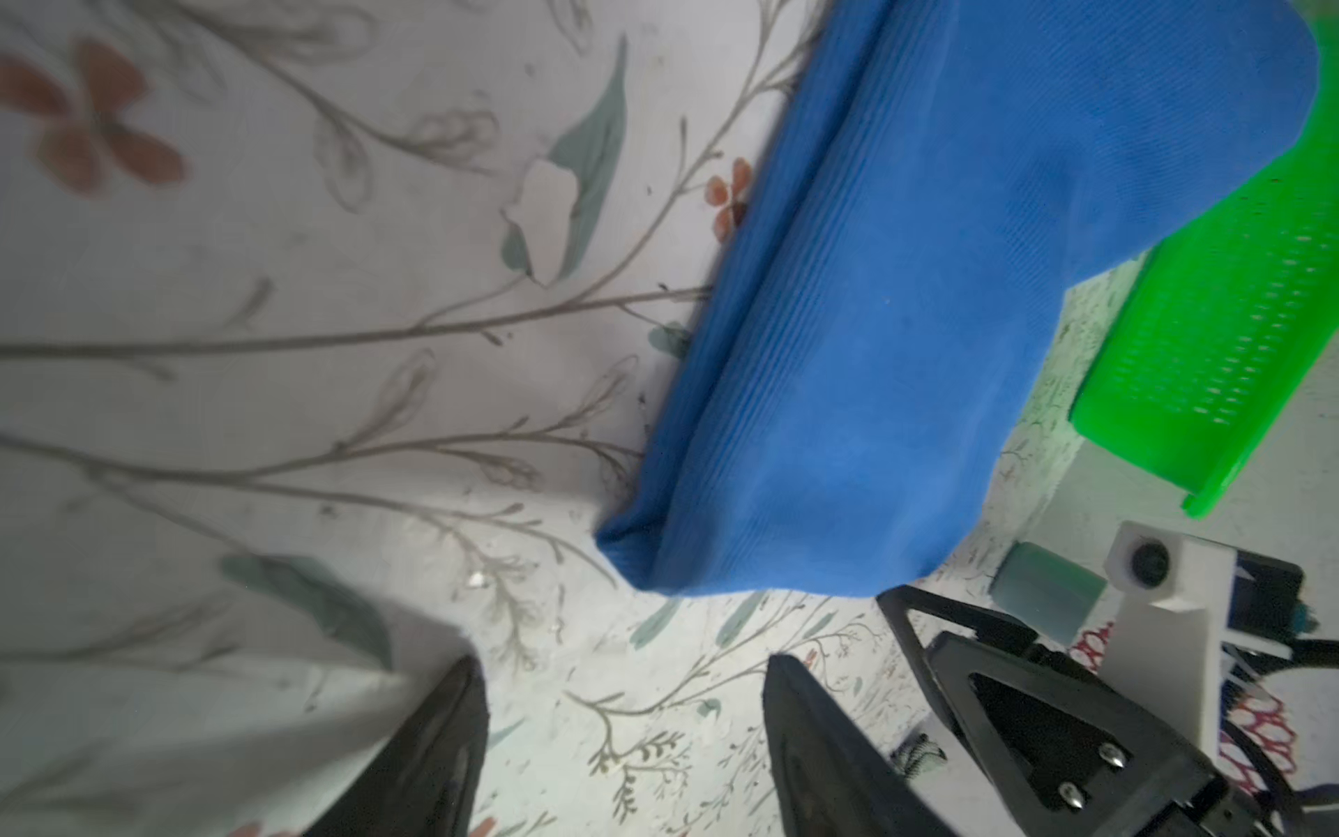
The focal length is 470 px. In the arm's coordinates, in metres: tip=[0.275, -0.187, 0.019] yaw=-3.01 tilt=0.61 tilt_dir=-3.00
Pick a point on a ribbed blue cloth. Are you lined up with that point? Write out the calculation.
Ribbed blue cloth: at (1001, 141)
Spot straight below the gripper: (576, 615)
Gap right in the image ~ 0.112 m
Gap up in the image ~ 0.092 m
Image right, in the arm's axes = (cos(yaw), sin(yaw)) = (cos(-3.01), sin(-3.01)) = (-0.991, -0.131)
Image up, in the arm's axes = (-sin(yaw), cos(yaw)) = (0.131, -0.991)
Move = gap right * image right + gap up * image up = 0.112 * (-0.991, -0.131) + 0.092 * (0.131, -0.991) = (-0.099, -0.106) m
Goal = tip + move = (0.275, -0.187) + (-0.099, -0.106) = (0.176, -0.293) m
Length of the move = sqrt((-0.099)**2 + (-0.106)**2) = 0.145 m
Lined up (within 0.02 m)? 0.145 >= 0.02, so no
